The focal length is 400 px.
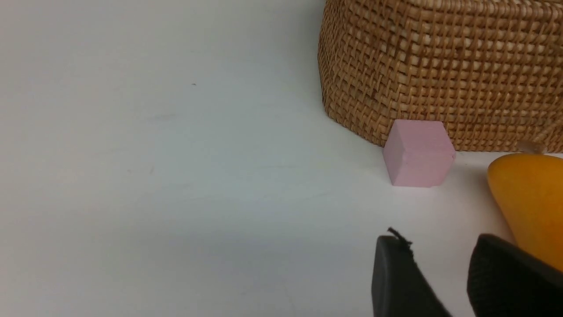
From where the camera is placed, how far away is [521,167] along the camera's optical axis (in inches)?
9.79

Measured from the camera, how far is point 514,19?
9.45 inches

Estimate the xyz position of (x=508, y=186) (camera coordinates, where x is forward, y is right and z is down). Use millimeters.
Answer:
(249, 140, 14)

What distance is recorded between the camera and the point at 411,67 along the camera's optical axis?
259mm

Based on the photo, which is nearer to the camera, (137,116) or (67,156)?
(67,156)

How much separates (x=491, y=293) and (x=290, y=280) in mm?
134

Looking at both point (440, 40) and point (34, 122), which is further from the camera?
point (34, 122)

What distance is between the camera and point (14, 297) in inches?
7.98

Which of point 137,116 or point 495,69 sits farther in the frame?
point 137,116

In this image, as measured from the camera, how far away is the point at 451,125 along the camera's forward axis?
295 millimetres

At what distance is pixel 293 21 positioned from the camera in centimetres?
44.8

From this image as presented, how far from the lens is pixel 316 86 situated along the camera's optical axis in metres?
0.364

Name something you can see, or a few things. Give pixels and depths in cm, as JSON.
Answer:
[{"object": "mango", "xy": [527, 198], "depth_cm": 23.6}]

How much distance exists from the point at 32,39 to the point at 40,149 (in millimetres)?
153

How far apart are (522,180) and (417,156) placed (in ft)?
0.205

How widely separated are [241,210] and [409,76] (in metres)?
0.141

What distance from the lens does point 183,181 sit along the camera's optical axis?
0.879 feet

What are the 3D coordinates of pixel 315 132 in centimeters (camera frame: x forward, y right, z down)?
(31.8, 2.5, -2.5)
